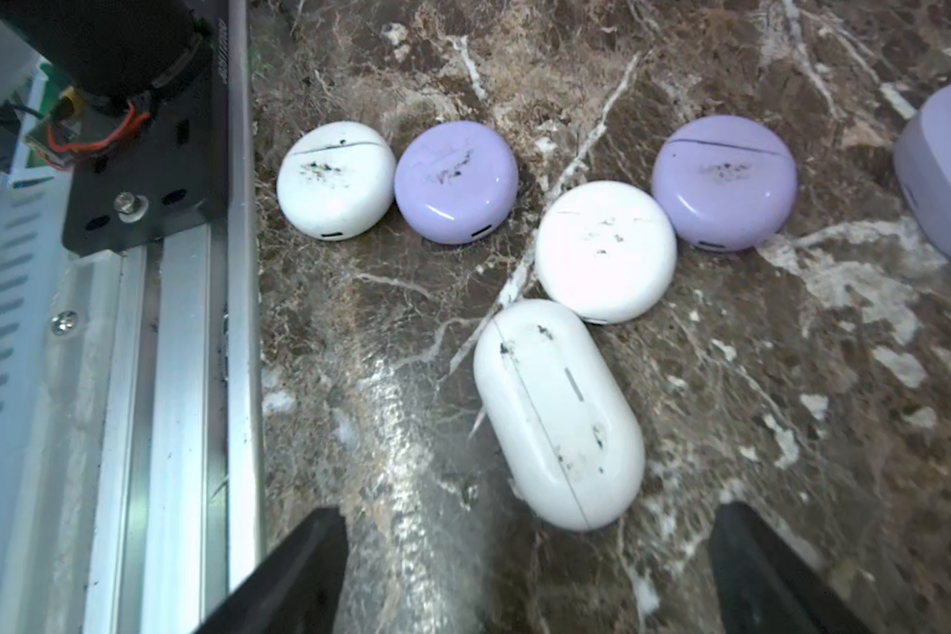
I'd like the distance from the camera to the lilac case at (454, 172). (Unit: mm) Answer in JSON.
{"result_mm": 183}
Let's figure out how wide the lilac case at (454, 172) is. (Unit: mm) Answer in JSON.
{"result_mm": 47}
